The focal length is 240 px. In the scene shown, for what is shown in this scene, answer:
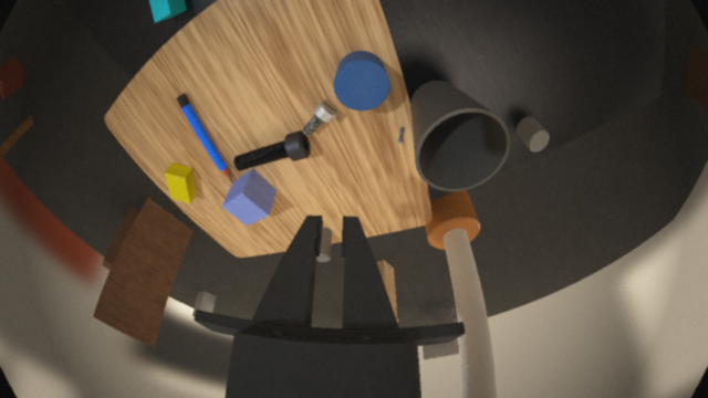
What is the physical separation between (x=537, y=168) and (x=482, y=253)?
34.98 inches

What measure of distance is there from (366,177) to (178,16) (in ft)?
0.957

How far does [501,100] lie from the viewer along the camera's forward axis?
0.720ft

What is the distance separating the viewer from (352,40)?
7.27 inches

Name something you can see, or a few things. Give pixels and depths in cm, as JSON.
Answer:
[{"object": "marker", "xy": [202, 134], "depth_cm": 24.2}, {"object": "cylinder", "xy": [361, 81], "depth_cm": 17.9}, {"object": "cup", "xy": [455, 139], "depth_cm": 22.7}, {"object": "cube", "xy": [250, 198], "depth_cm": 27.3}, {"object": "bolt", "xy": [322, 114], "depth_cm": 21.8}]

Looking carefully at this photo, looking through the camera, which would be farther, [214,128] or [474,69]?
[214,128]

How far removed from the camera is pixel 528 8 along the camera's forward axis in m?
0.139

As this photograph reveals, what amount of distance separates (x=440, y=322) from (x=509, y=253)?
1145 millimetres

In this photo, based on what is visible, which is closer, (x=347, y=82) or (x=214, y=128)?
(x=347, y=82)

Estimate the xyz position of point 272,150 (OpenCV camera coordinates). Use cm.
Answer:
(-8.8, -5.2, 25.0)

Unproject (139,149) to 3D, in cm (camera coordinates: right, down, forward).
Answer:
(-32.2, -7.4, 26.1)

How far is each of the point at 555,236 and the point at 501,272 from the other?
2.190 feet

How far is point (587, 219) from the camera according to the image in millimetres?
1437

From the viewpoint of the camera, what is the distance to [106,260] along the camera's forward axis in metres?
1.031

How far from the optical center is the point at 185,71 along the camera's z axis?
0.628ft

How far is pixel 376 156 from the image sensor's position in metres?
0.282

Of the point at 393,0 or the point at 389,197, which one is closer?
the point at 393,0

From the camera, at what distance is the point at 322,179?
31.0 cm
